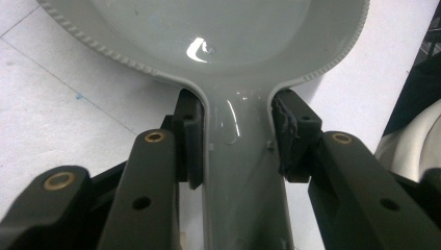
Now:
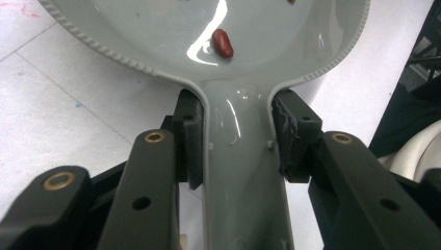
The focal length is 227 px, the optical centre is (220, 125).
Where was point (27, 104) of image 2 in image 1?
[21, 98]
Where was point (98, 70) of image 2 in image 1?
[97, 56]
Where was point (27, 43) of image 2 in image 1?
[13, 27]
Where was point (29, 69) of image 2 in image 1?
[19, 57]
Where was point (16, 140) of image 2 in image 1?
[13, 138]
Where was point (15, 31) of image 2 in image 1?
out of view
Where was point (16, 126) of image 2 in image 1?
[11, 123]
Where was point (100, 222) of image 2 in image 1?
on the gripper
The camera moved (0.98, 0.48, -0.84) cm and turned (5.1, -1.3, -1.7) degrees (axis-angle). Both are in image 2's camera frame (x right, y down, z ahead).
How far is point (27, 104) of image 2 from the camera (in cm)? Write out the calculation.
Match in image 1: (21, 98)
Lens distortion: small
With the camera's turn undone = (21, 98) rotated by (-5.1, 1.3, 1.7) degrees = (32, 113)
Parallax in y = 113 - 104 = 9 px, too small to triangulate
Depth by eye ~ 11.2 cm
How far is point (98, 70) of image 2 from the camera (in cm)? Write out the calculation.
Match in image 1: (97, 56)
Lens distortion: small
With the camera's turn undone = (97, 56) rotated by (-5.1, 1.3, 1.7) degrees = (108, 75)
Parallax in x = 108 - 98 = 10 px
Pixels from centre = 108 - 220 = -112 px
Depth = (focal length * move right - pixels from centre * move ahead) / parallax = (227 * 0.98 - (-112) * (-0.84)) / 10 = (222.46 - 94.08) / 10 = 128.38 / 10 = 12.8 cm
